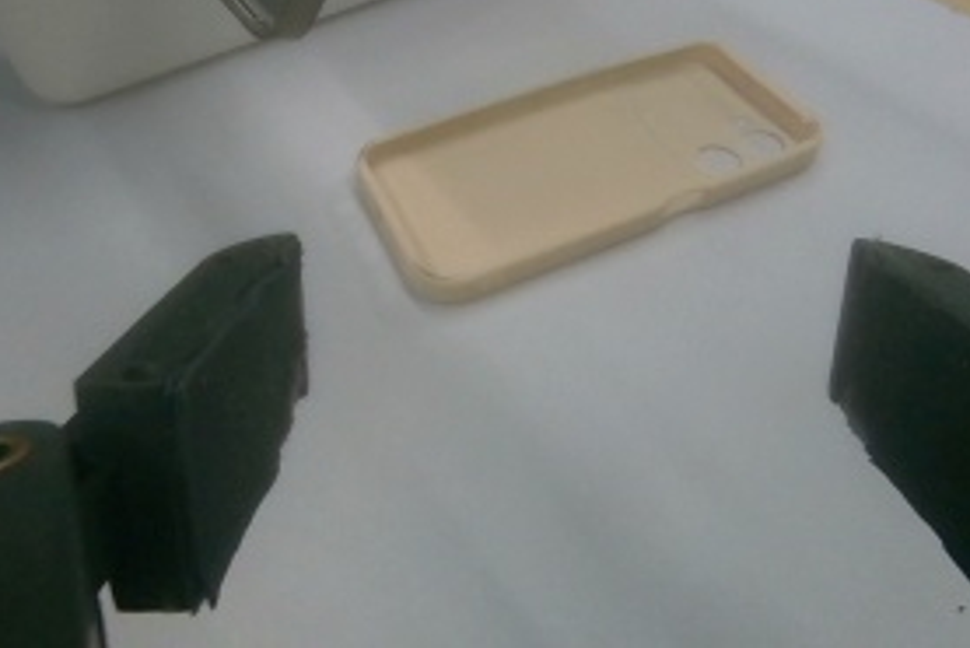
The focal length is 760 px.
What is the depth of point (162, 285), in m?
0.256
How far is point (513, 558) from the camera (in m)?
0.193
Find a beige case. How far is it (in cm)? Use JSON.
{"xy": [583, 166], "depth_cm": 29.2}
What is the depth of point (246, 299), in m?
0.080
